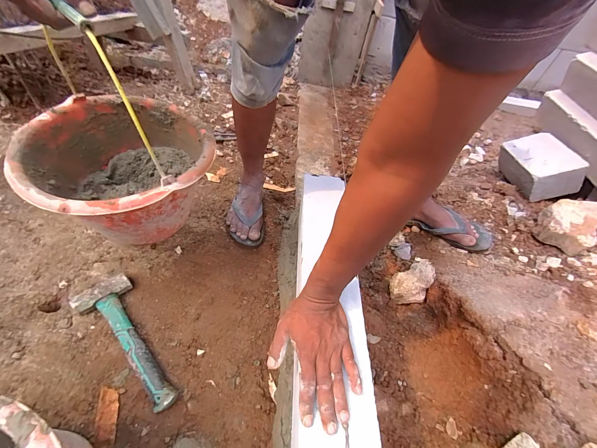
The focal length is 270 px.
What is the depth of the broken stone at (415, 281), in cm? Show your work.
Edges: (389, 281), (434, 281)
Actual size across the line of sight ≈ 11.7 cm
Size in pixels = 434 - 389 = 45 px
Distance = focal length × actual size / size in pixels = 270 × 11.7 / 45 = 70.2 cm
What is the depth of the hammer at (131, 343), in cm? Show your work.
Edges: (86, 289), (175, 401)
Actual size across the line of sight ≈ 28.4 cm
Size in pixels = √((175 - 86)² + (401 - 289)²) = 143 px
Distance = focal length × actual size / size in pixels = 270 × 28.4 / 143 = 53.6 cm
